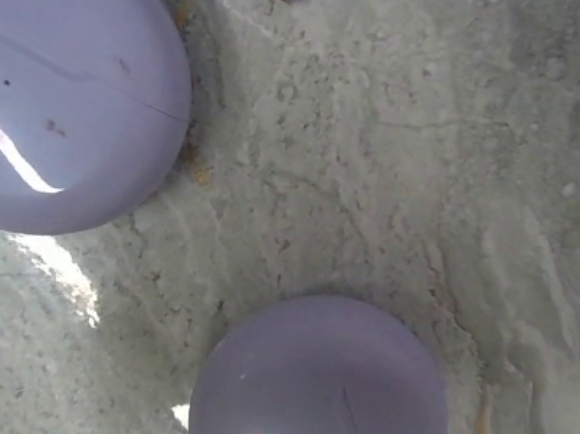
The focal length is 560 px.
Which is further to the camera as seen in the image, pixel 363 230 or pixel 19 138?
pixel 363 230

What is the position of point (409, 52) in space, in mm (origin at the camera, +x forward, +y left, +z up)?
(107, -23, 31)

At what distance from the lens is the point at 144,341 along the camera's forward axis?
4.57 inches

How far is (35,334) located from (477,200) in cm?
9.3

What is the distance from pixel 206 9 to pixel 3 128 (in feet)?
0.134

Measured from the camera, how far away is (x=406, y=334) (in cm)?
10.6

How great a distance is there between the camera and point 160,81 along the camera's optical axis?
93mm

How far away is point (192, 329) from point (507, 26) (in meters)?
0.086

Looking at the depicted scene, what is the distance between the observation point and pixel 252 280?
11.4cm

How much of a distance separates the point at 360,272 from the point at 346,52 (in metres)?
0.043

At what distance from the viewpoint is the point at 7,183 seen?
0.311ft

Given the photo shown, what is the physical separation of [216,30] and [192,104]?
0.55 inches

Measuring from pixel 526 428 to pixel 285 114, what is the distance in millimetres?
86

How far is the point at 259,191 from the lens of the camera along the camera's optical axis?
4.39 inches

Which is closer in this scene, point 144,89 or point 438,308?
point 144,89

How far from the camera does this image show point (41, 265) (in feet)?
0.374

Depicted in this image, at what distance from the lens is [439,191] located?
11.1 cm

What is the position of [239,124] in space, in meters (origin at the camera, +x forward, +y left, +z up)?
(0.109, 0.009, 0.018)

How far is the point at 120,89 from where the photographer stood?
9.1 cm

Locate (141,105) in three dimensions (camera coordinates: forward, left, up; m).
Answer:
(0.093, 0.023, 0.018)
